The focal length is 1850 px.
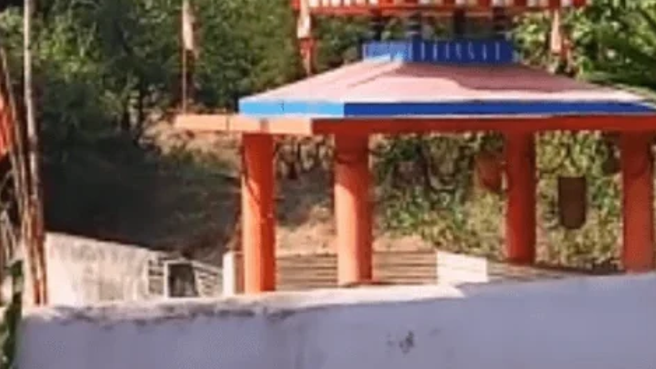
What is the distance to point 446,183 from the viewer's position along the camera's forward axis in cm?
1925

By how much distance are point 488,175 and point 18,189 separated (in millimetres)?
5347

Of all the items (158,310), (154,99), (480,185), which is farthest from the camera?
(154,99)

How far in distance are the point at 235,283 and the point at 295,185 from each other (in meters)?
10.1

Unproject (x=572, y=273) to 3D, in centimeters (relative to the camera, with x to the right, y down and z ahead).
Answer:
(159, 58, 1201)

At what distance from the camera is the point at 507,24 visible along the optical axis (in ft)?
44.4

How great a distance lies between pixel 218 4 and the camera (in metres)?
25.4

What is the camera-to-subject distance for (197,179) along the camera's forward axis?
81.4 ft

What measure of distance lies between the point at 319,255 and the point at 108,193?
30.2ft

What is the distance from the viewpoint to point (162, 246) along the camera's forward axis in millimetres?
21596

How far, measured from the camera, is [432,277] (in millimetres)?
14005

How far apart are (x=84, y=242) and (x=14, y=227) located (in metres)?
3.87

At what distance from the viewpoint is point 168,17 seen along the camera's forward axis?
1019 inches

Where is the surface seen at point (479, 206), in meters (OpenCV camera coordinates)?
(1.47, 0.21, 17.98)

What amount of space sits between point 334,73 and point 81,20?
13.1m

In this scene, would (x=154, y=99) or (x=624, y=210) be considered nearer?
(x=624, y=210)

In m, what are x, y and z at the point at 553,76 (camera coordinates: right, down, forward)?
(1.46, -0.70, 11.93)

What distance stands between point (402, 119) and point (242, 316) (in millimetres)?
1510

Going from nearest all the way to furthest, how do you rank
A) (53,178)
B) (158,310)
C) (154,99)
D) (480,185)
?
(158,310) < (480,185) < (53,178) < (154,99)

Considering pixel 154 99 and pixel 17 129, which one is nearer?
pixel 17 129

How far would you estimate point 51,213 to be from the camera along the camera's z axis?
2246cm

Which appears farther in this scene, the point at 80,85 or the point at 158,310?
the point at 80,85

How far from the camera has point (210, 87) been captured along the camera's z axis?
2600 centimetres
